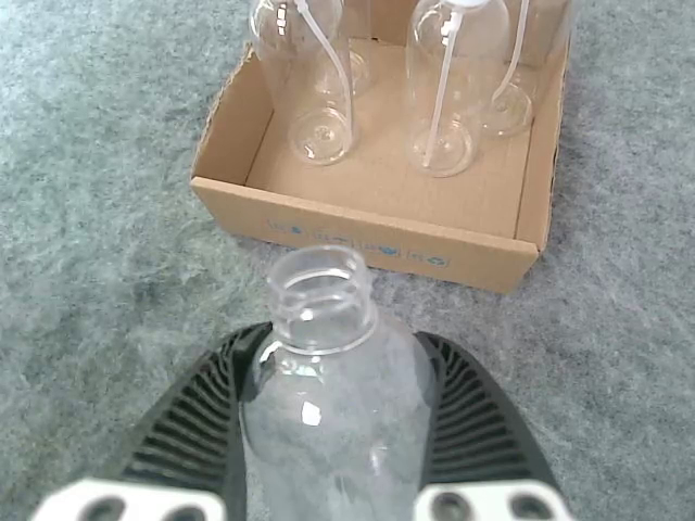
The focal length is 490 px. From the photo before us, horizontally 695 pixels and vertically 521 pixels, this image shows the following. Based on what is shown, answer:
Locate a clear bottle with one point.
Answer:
(331, 403)

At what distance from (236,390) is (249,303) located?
0.15 metres

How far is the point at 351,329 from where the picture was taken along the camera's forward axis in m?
0.12

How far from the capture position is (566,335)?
9.48 inches

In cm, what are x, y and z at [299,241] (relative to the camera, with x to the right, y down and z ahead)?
(-3.0, -1.1, 25.6)

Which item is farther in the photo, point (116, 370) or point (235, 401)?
point (116, 370)

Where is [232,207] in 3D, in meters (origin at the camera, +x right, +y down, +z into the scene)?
(-0.061, -0.026, 0.238)

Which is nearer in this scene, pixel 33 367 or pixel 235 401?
pixel 235 401

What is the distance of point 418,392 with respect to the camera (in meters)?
0.11

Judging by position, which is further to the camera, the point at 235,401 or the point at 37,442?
the point at 37,442

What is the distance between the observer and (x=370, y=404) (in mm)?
111

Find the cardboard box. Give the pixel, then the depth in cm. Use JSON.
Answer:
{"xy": [369, 228], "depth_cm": 21.7}

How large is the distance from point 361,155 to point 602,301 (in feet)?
0.50

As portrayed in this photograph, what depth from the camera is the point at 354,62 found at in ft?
1.03

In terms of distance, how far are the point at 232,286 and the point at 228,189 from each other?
60 mm

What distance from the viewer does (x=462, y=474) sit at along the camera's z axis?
0.283 ft

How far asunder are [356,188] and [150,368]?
146mm

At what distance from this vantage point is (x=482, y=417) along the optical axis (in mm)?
98

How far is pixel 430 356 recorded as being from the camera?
0.393 ft
